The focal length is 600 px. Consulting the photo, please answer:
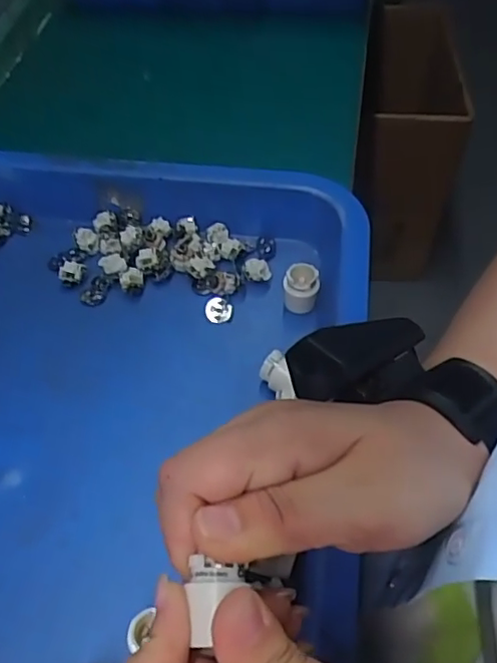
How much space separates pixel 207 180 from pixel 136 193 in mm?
50

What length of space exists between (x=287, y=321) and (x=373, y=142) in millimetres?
815

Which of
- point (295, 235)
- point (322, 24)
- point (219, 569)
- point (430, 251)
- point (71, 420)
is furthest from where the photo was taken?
point (430, 251)

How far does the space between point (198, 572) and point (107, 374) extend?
0.176 metres

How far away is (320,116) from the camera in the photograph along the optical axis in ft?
2.041

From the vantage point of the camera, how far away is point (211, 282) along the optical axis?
37.2 cm

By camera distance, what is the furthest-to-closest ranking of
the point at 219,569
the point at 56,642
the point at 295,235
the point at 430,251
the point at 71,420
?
the point at 430,251
the point at 295,235
the point at 71,420
the point at 56,642
the point at 219,569

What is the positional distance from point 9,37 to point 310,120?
0.295 m

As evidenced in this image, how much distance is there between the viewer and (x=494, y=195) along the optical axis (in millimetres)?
1766

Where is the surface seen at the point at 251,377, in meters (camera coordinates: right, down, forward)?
(0.001, 0.027, 0.344)

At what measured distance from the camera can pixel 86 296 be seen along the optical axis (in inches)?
14.94

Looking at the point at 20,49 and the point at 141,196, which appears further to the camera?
the point at 20,49

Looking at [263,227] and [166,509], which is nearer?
[166,509]

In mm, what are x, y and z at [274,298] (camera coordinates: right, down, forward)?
(16, -21, 382)

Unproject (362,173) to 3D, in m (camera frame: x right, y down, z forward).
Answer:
(0.217, -0.300, 1.151)

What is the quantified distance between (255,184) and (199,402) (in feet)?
0.491

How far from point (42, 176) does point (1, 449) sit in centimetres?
19.1

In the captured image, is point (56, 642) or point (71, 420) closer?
point (56, 642)

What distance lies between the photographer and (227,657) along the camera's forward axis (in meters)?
0.162

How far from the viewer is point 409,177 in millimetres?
1181

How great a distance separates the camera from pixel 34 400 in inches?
12.91

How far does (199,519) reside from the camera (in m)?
0.179

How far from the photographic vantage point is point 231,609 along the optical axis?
16.6 centimetres
